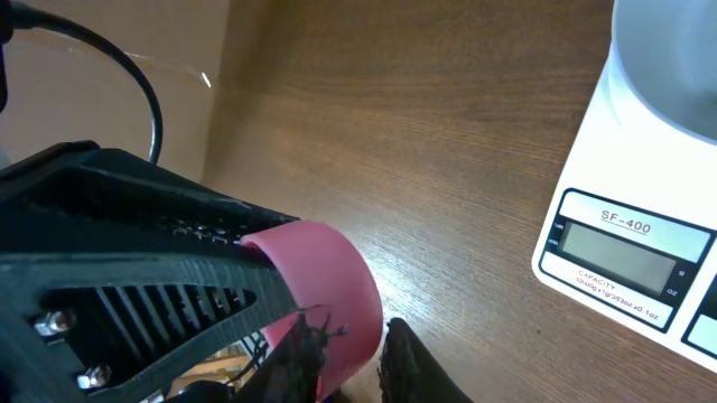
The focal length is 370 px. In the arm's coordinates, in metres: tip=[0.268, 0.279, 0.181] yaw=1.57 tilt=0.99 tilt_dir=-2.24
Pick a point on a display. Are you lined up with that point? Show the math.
Display: pixel (622, 252)
Where the gripper would land if lowered straight down: (369, 331)
Error right in the picture ≈ 0.017 m
Error up in the picture ≈ 0.020 m
Picture right, in the arm's axes = (cos(yaw), sin(yaw)) = (cos(1.57), sin(1.57)) = (0.001, 1.000)
Picture up, in the arm's axes = (-sin(yaw), cos(yaw)) = (-1.000, 0.001)
Move = error right × picture right + error up × picture up = 0.017 × (0.001, 1.000) + 0.020 × (-1.000, 0.001) = (-0.020, 0.017) m
New position = tip + move = (0.268, 0.279) + (-0.020, 0.017) = (0.248, 0.296) m
Length of the move = √((-0.020)² + 0.017²) = 0.026 m
Lined up (within 0.02 m)? 0.026 ≥ 0.02, so no
